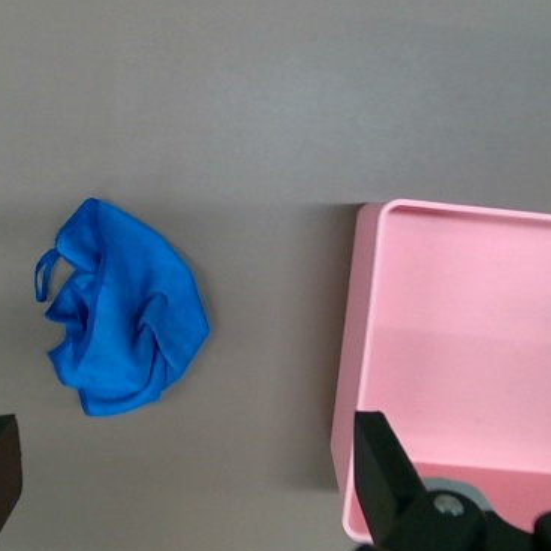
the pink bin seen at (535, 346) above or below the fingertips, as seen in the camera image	Above.
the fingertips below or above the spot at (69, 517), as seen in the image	Above.
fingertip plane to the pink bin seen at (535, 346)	32 cm.
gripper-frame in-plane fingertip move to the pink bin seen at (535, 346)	Right by 28 cm and down by 9 cm.
